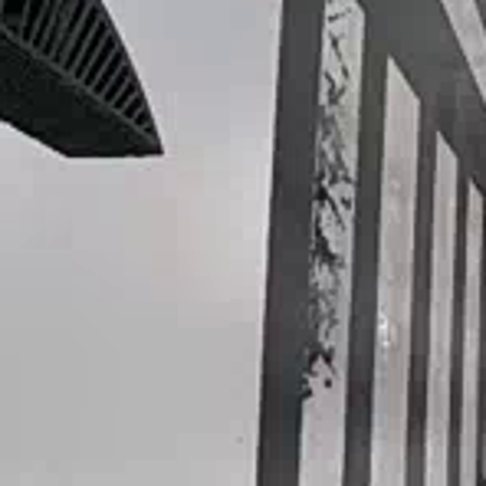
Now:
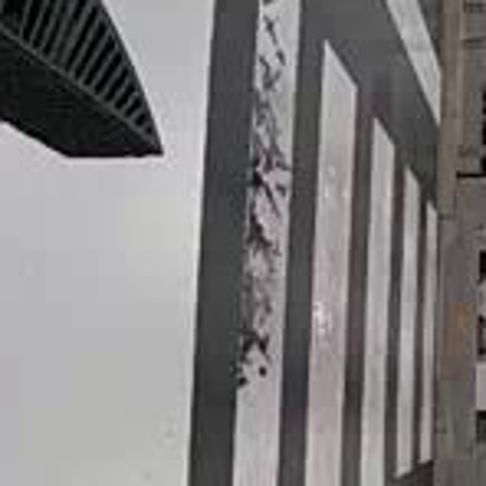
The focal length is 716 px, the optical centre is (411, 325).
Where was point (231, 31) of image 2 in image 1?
[297, 48]
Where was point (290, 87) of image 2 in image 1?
[354, 101]
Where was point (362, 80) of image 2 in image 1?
[425, 93]
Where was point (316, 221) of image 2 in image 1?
[380, 234]
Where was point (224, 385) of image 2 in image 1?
[291, 398]
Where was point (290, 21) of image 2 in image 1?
[354, 36]
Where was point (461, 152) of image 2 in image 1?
out of view
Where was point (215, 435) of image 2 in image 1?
[281, 446]
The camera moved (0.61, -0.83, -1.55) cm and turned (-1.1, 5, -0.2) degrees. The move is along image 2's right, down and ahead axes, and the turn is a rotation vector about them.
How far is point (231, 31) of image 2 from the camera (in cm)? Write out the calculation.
Match in image 1: (297, 48)
Lens distortion: small
With the camera's turn undone = (297, 48) rotated by (1.1, -5, 0.2) degrees = (232, 26)
Disparity in y = 26 - 31 = -5 px, too small to triangulate
Depth ≈ 237.0 cm
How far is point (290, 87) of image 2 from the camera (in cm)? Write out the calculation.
Match in image 1: (354, 101)
Lens distortion: small
With the camera's turn undone = (354, 101) rotated by (1.1, -5, 0.2) degrees = (291, 83)
Disparity in y = 83 - 87 = -4 px, too small to triangulate
Depth ≈ 291.5 cm
